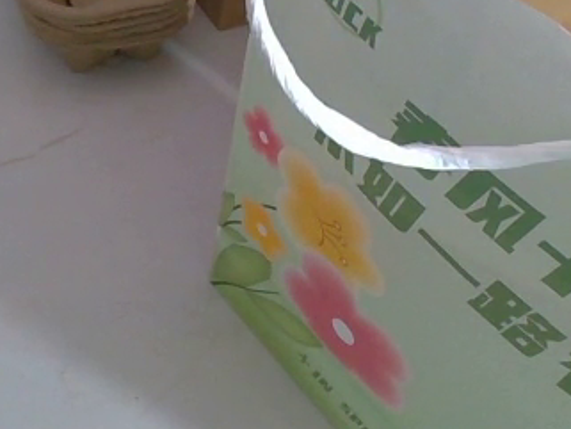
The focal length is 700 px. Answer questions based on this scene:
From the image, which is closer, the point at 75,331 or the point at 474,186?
the point at 474,186

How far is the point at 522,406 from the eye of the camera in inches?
8.22

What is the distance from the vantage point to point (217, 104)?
445 mm

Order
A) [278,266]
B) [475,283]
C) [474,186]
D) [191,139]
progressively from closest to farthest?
[474,186] < [475,283] < [278,266] < [191,139]

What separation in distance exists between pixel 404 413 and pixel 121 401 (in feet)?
0.455

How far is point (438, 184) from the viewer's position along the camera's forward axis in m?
0.179

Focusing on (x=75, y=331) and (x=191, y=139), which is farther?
(x=191, y=139)

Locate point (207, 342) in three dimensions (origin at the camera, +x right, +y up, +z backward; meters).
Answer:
(-0.040, -0.065, -0.361)

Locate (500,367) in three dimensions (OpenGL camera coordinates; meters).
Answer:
(0.060, -0.043, -0.206)

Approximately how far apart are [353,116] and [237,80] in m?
0.275

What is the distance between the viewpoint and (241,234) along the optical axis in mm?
312

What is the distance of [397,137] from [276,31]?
0.052 m

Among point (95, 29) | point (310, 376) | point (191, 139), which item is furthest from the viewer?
point (191, 139)

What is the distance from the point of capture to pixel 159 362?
0.351 m

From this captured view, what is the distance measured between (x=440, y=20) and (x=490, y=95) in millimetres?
19

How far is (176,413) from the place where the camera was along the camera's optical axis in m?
0.340

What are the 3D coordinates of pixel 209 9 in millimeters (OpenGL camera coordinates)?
(-54, 143, -478)

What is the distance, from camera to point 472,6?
0.463ft

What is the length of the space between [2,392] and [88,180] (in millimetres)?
126

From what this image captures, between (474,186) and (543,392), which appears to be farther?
(543,392)

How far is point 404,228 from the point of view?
20.2cm

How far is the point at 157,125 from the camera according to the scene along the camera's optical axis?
426 mm

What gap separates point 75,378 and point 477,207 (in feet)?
0.773
